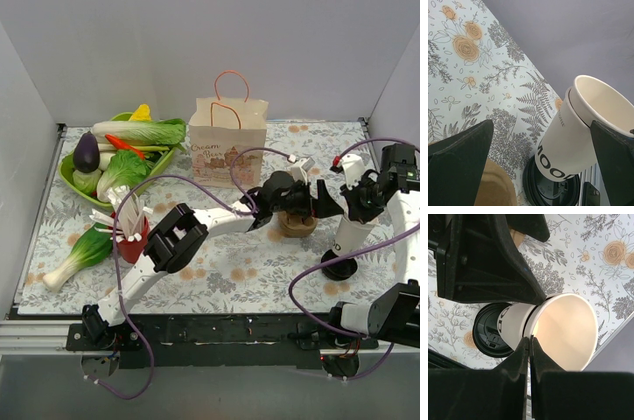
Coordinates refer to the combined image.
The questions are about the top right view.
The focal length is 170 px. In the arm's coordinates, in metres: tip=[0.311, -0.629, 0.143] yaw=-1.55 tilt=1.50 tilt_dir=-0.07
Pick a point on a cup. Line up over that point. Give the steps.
Cup: pixel (568, 141)
Spot straight below the gripper: (473, 149)
Error right in the image ~ 0.039 m
Error up in the image ~ -0.005 m (as if seen from straight overhead; perspective puts the point's pixel above the landing spot)
Image right, in the arm's axes = (cos(yaw), sin(yaw)) = (cos(-1.55), sin(-1.55)) = (0.021, -1.000)
Image up, in the arm's axes = (-sin(yaw), cos(yaw)) = (1.000, 0.021)
Move = error right * image right + error up * image up = 0.039 * (0.021, -1.000) + (-0.005) * (1.000, 0.021) = (-0.004, -0.039) m
Goal = tip + move = (0.311, -0.629) + (-0.004, -0.039) = (0.307, -0.668) m
Length of the move = sqrt((-0.004)**2 + (-0.039)**2) = 0.039 m
Lined up before moving (within 0.02 m)? 0.039 >= 0.02, so no
